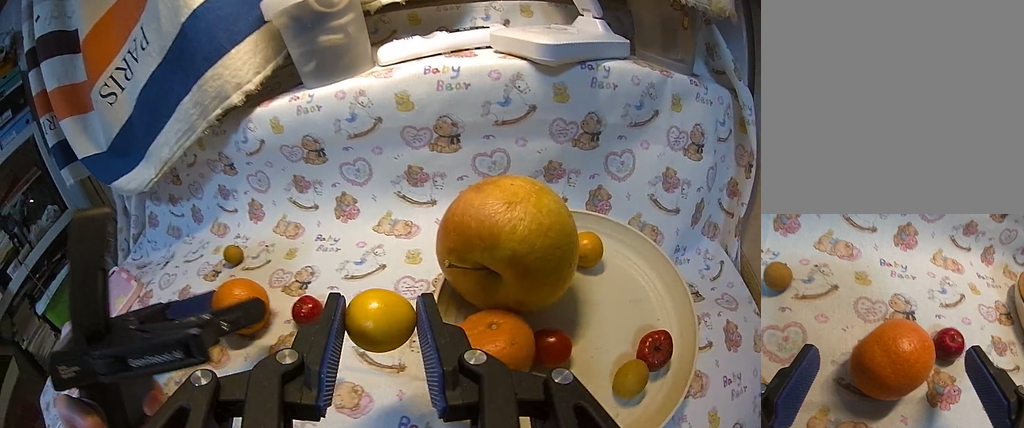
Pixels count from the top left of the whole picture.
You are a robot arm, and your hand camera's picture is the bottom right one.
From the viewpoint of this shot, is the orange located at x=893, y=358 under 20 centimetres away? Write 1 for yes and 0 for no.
1
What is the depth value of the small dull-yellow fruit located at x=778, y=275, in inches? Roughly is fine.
The camera is 5 inches from the small dull-yellow fruit located at x=778, y=275.
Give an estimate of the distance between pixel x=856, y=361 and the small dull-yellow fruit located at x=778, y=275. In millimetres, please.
About 92 millimetres apart.
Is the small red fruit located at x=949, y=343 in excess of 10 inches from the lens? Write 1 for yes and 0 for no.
0
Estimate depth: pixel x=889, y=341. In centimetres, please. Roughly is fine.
Roughly 10 centimetres from the viewpoint.
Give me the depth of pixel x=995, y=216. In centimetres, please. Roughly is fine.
Depth: 21 centimetres.
